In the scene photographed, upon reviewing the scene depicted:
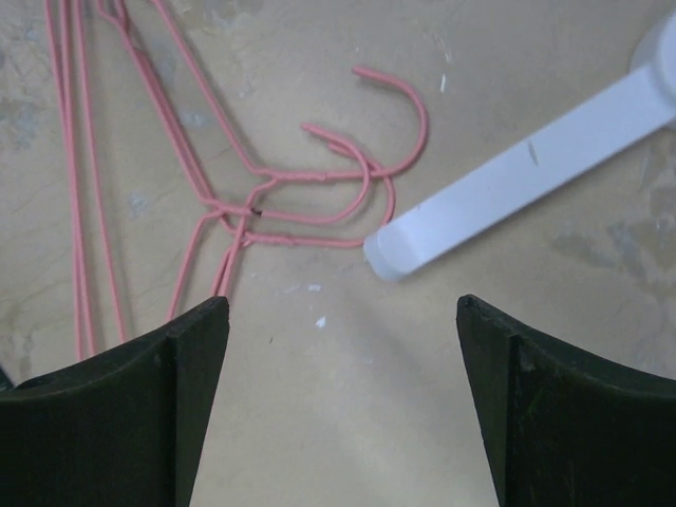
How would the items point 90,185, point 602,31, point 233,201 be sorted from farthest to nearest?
point 90,185
point 233,201
point 602,31

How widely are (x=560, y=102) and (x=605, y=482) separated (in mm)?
207

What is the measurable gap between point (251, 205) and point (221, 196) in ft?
0.075

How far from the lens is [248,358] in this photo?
0.274m

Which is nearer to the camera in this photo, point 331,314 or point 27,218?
point 331,314

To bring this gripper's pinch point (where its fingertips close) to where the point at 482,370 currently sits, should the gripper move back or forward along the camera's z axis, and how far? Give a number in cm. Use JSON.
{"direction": "back", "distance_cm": 2.7}

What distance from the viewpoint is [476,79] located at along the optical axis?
22.9 centimetres

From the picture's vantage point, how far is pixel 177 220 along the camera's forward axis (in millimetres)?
277

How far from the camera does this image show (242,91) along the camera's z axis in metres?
0.260

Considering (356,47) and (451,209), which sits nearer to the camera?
(451,209)

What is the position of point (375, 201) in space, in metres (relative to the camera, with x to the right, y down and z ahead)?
(0.018, -0.034, 0.247)

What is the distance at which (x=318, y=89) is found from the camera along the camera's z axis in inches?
9.80

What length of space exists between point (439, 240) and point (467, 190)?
0.096 feet

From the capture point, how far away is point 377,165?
24.2 cm

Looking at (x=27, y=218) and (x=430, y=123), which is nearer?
(x=430, y=123)

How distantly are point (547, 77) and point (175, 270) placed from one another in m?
0.255

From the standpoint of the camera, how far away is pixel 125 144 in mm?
282

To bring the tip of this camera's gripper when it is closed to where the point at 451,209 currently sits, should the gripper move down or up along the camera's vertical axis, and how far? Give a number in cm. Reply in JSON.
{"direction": "up", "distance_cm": 4.2}

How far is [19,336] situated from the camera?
1.040ft

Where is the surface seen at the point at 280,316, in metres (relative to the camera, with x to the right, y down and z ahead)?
(-0.041, 0.037, 0.266)

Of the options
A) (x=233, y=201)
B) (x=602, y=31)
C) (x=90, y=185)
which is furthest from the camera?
(x=90, y=185)

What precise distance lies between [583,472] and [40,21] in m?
0.394

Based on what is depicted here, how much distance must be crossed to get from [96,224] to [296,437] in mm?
204

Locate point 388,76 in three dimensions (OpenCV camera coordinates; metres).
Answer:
(0.025, -0.104, 0.236)

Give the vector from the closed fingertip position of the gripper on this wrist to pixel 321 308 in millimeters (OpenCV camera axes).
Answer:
(-13, 15, 110)

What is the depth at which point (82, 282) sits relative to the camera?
0.299m

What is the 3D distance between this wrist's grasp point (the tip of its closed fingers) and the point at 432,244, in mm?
88
